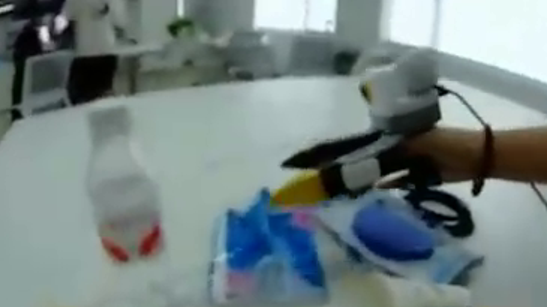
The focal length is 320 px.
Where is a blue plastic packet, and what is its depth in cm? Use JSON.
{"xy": [264, 262], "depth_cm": 25.0}
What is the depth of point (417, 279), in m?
0.278
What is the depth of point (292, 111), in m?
0.807
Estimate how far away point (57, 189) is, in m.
0.402
